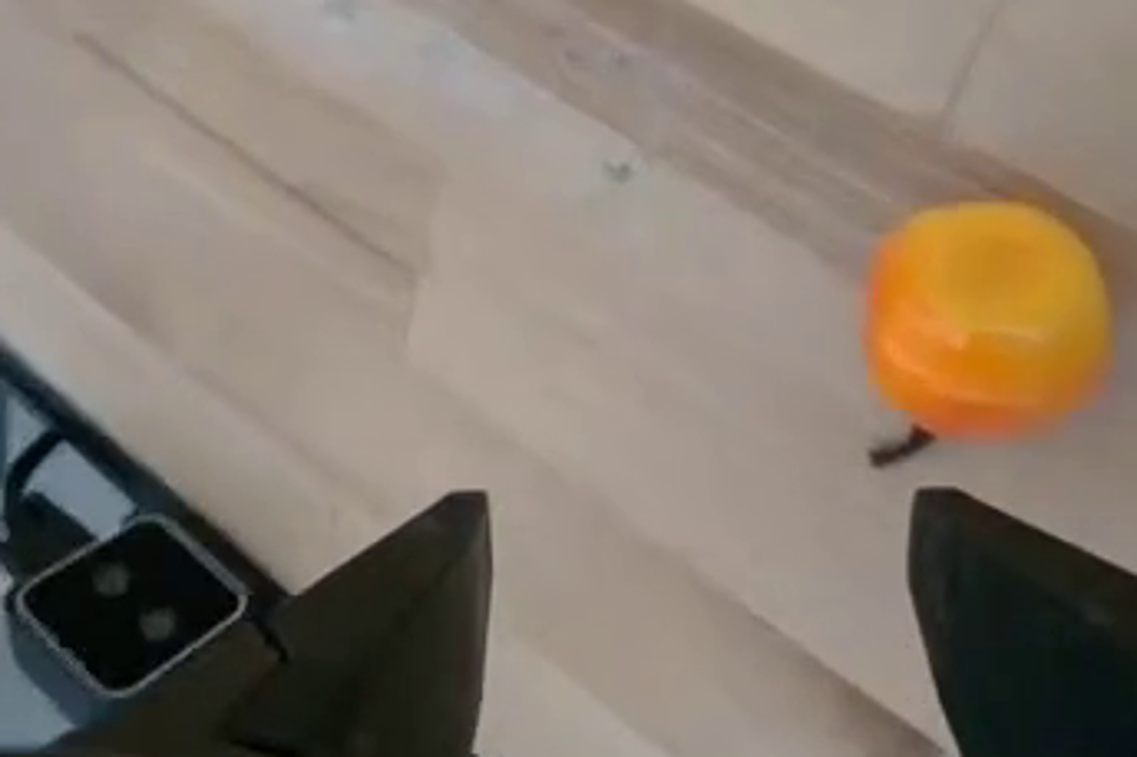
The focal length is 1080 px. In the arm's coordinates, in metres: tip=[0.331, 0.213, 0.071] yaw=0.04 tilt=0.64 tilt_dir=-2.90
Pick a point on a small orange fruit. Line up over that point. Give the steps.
Small orange fruit: pixel (989, 318)
Where the gripper would land: (870, 376)
Gap right in the image ≈ 0.012 m
Gap up in the image ≈ 0.012 m
Image right, in the arm's axes = (cos(yaw), sin(yaw)) = (cos(0.04), sin(0.04)) = (0.999, 0.040)
Image up, in the arm's axes = (-sin(yaw), cos(yaw)) = (-0.040, 0.999)
Move = gap right · image right + gap up · image up = 0.012 · (0.999, 0.040) + 0.012 · (-0.040, 0.999) = (0.012, 0.012) m
New position = tip + move = (0.331, 0.213) + (0.012, 0.012) = (0.343, 0.225) m
Distance to move = √(0.012² + 0.012²) = 0.017 m
Lined up to begin with (within 0.02 m)? 0.017 < 0.02, so yes
